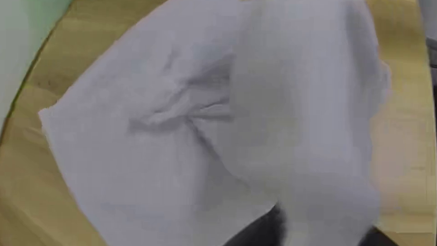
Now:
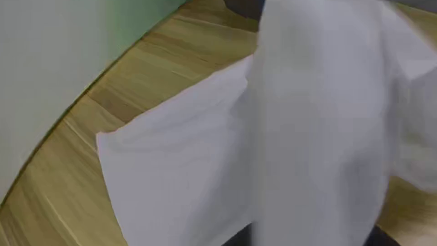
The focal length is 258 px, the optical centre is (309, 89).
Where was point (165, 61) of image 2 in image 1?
[96, 22]
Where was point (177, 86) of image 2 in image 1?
[112, 43]
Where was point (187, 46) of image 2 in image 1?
[116, 0]
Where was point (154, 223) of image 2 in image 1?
[119, 192]
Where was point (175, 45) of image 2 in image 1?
[104, 3]
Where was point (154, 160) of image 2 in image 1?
[104, 127]
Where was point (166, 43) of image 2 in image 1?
[94, 4]
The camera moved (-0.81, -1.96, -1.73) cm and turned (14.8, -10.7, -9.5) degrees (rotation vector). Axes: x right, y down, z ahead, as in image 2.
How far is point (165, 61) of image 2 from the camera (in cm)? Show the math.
Same point in image 1: (96, 22)
Lens distortion: too large to triangulate
Estimated depth: about 47.8 cm
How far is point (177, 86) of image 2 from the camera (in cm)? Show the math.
Same point in image 1: (112, 43)
Lens distortion: too large to triangulate
Estimated depth: about 43.1 cm
